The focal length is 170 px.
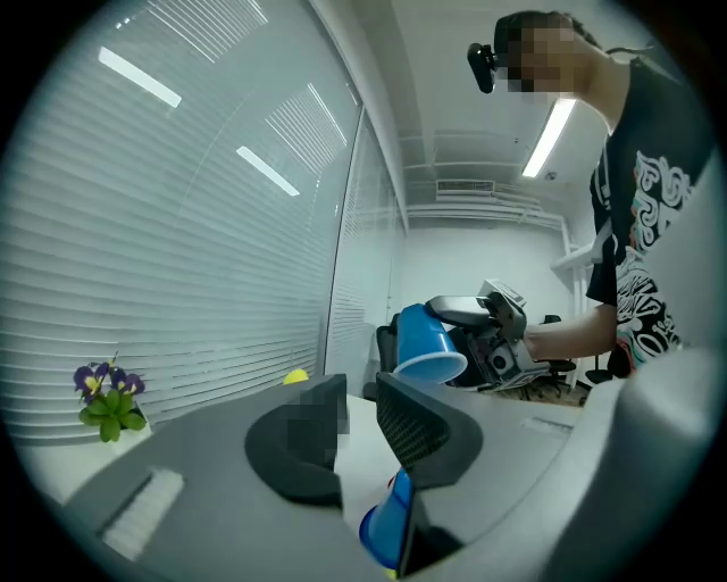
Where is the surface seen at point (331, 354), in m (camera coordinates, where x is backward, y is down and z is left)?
(-0.692, 0.276, 0.141)

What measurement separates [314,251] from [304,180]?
24.6cm

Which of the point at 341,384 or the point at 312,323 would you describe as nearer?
the point at 341,384

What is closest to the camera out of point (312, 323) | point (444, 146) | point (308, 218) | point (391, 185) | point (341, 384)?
point (341, 384)

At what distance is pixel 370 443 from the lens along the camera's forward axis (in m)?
0.26

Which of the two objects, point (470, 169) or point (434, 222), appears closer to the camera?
point (470, 169)

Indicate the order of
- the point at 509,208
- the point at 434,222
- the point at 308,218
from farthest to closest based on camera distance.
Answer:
1. the point at 434,222
2. the point at 509,208
3. the point at 308,218

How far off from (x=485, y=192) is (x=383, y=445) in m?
3.06

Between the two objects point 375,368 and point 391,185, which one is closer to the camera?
point 375,368

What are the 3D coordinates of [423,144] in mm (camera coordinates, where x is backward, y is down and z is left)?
(-1862, -1974, -801)

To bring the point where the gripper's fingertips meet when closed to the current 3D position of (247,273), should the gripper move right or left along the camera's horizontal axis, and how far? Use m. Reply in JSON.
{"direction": "left", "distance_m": 0.281}

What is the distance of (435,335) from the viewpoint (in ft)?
0.47

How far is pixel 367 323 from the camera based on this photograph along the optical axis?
114.9 centimetres

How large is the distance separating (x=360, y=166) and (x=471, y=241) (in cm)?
250.0

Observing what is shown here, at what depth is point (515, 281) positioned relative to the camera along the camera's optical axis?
226.8cm

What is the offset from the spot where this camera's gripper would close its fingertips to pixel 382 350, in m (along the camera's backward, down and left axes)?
(-1.091, 0.396, -0.121)

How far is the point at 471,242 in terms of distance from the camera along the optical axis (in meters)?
2.58

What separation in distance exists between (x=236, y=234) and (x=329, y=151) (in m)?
0.55

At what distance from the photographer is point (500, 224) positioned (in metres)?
2.46

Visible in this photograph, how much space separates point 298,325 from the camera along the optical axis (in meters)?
0.53

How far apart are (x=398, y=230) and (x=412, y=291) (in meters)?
1.08

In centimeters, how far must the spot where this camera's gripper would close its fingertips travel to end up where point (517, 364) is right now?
19.0

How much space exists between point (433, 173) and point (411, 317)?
3.01 metres

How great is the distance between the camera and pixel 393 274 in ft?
6.18

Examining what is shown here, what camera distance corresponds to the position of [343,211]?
2.338ft

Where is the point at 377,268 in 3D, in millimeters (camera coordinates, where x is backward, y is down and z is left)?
(-1303, -156, -102)

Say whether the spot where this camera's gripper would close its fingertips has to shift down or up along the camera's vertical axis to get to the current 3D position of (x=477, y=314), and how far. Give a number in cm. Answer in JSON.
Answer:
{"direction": "up", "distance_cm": 2.3}
